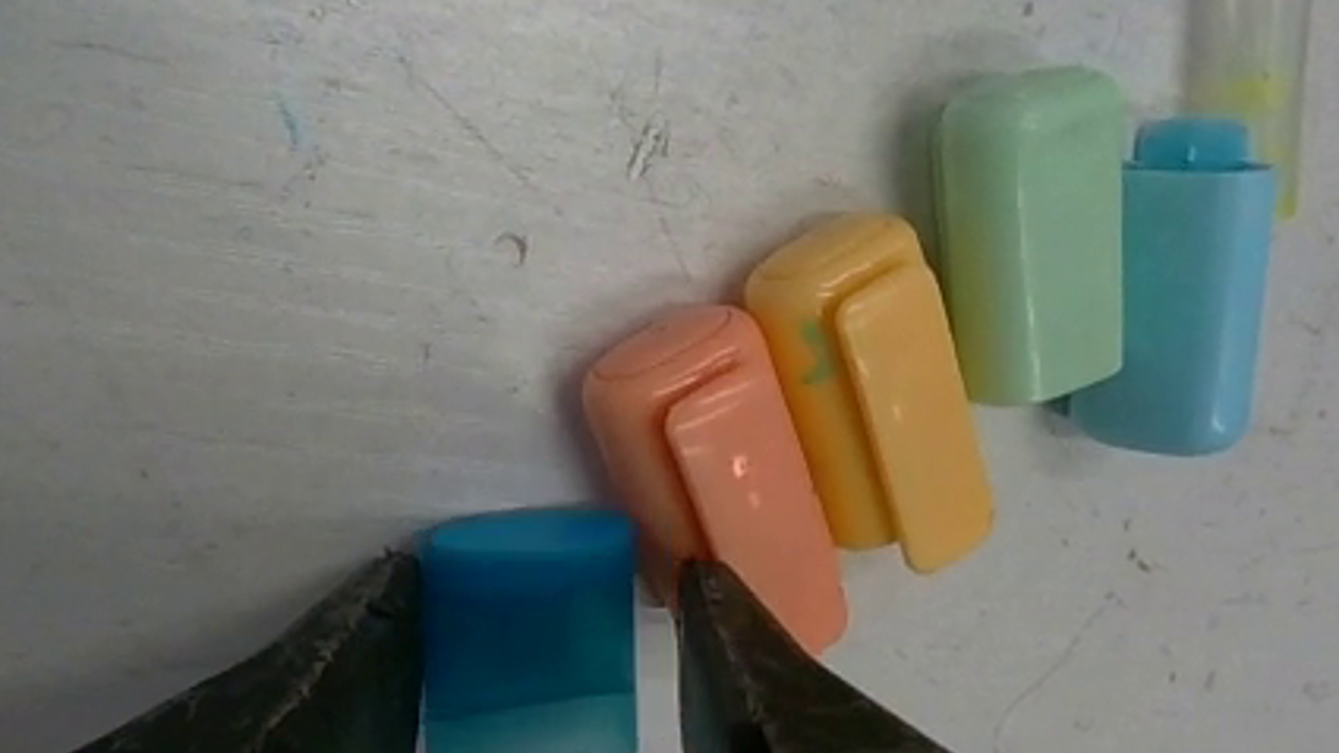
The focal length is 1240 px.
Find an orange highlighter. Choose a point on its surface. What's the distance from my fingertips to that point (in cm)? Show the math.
Where the fingertips would meet: pixel (546, 585), depth ≈ 14.9 cm
Orange highlighter: pixel (688, 411), depth ≈ 14.1 cm
Ahead = object depth - fingertip depth = 14.1 - 14.9 = -0.8 cm
Right of the fingertips ≈ 1.6 cm
Down from the fingertips ≈ -2.1 cm
Straight-line distance = √(ahead² + right² + down²) = √((-0.8)² + 1.6² + (-2.1)²) = 2.8 cm
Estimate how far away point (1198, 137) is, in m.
0.167
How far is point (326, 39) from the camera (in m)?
0.131
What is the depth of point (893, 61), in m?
0.157
